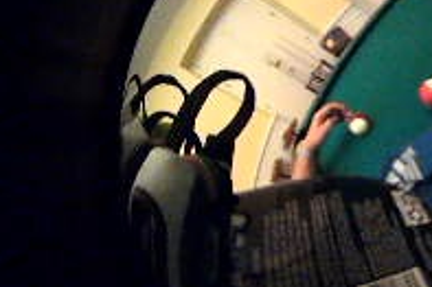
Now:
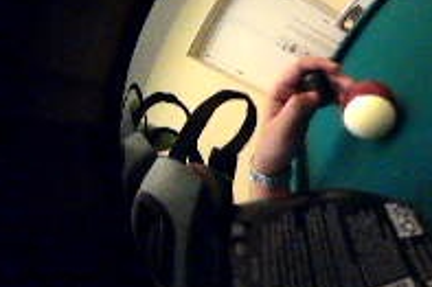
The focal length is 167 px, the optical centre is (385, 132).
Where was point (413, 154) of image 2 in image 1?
[368, 134]
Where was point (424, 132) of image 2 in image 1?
[371, 127]
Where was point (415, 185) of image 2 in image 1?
[368, 143]
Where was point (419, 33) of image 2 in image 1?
[374, 85]
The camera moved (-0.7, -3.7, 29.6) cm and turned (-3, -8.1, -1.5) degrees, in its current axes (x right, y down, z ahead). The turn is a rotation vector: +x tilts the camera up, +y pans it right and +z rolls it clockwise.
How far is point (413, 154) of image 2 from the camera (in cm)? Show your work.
In image 1: (368, 134)
Lens distortion: small
With the camera's turn undone = (368, 134) rotated by (3, 8.1, 1.5) degrees = (392, 125)
Shift in y = 125 - 154 = -29 px
Pixels from centre = 125 - 132 = -7 px
Depth = (focal length * move down - pixels from centre * move ahead) / shift = (167 * (-3.7) - (-7) * 29.6) / (-29) = (-617.9 - (-207.2)) / (-29) = -410.7 / (-29) = 14.2 cm
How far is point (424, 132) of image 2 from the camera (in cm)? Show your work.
In image 1: (371, 127)
Lens distortion: small
With the camera's turn undone = (371, 127) rotated by (3, 8.1, 1.5) degrees = (395, 118)
Shift in x = 395 - 424 = -29 px
Pixels from centre = 395 - 385 = 10 px
Depth = (focal length * move right - pixels from centre * move ahead) / shift = (167 * (-0.7) - 10 * 29.6) / (-29) = (-116.9 - 296) / (-29) = -412.9 / (-29) = 14.2 cm
